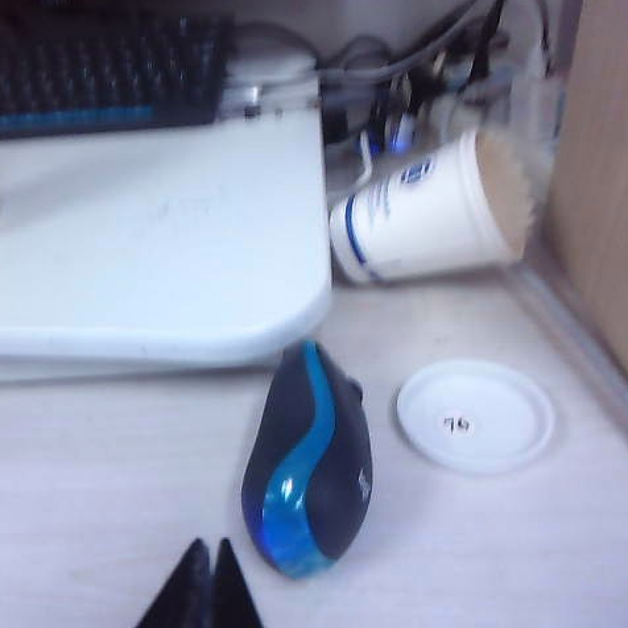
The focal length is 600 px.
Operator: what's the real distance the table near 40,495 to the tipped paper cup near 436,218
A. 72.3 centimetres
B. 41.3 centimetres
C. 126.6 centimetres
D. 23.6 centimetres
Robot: D
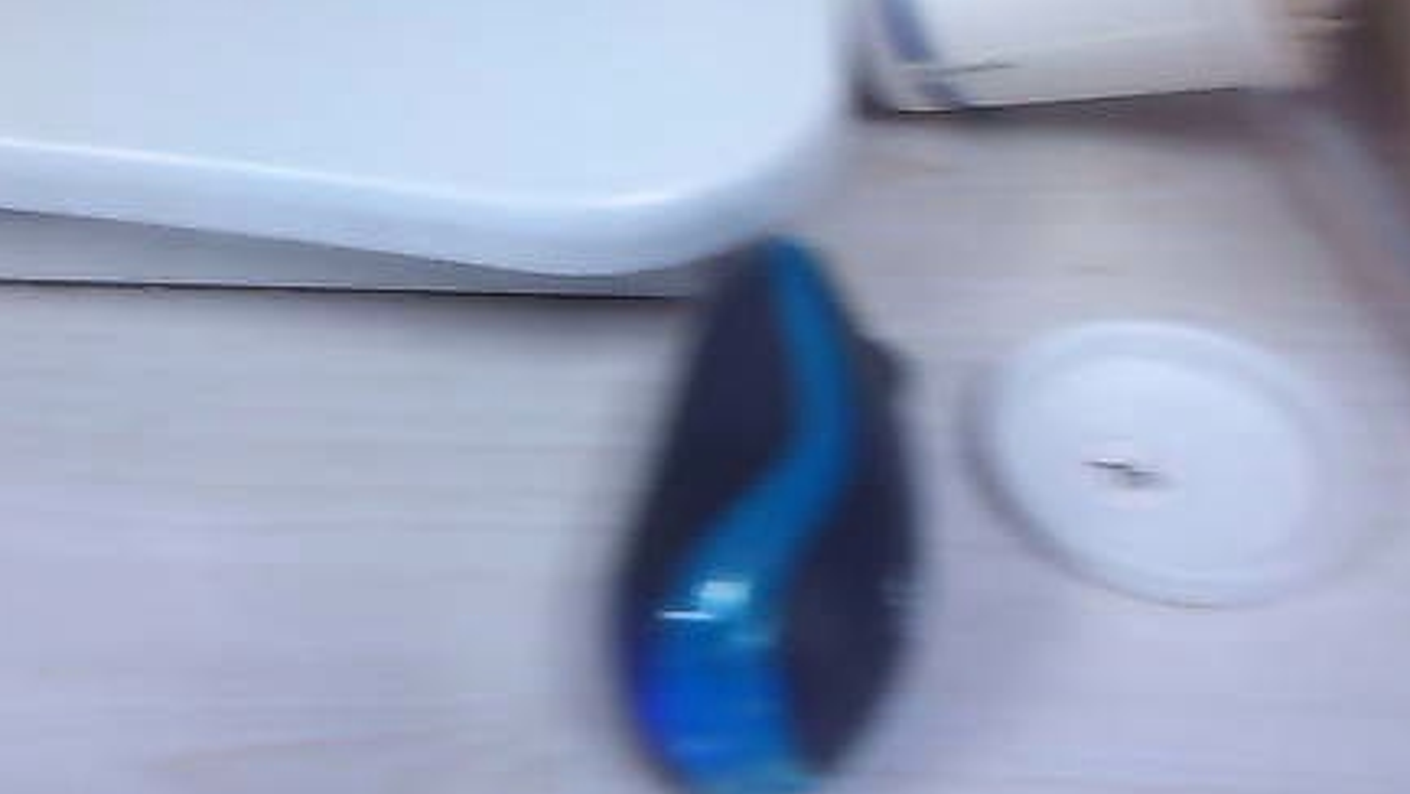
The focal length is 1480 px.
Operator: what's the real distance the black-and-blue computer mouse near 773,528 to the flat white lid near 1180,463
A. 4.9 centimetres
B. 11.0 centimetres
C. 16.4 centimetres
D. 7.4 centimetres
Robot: B
